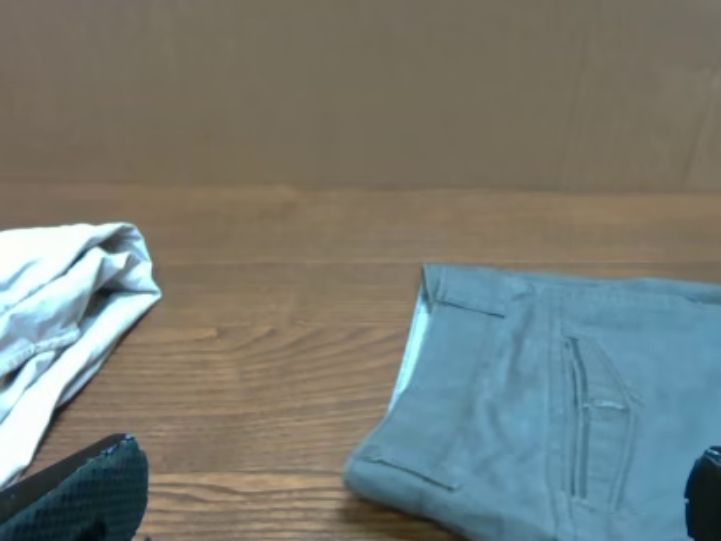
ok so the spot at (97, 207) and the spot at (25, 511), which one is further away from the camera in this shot the spot at (97, 207)
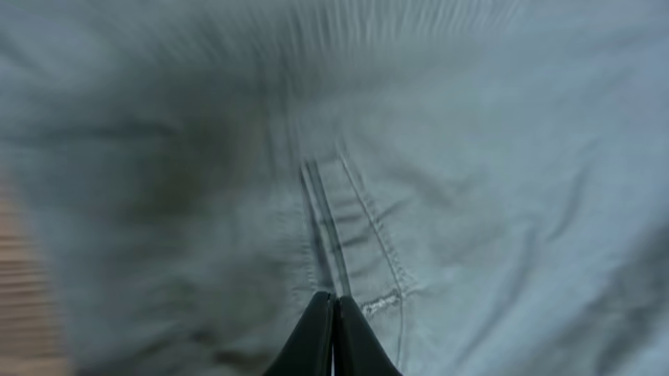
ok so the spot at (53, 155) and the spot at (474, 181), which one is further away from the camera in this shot the spot at (474, 181)
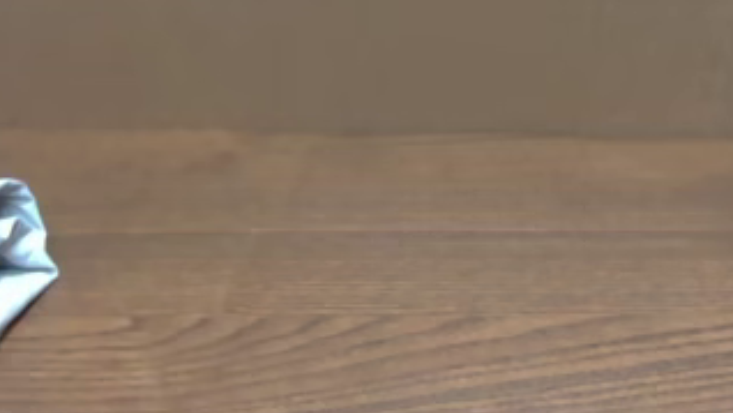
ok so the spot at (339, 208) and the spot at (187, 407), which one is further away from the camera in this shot the spot at (339, 208)
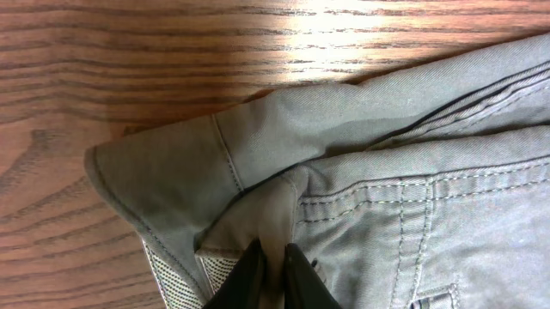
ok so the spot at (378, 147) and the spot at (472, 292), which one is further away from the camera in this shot the spot at (472, 292)
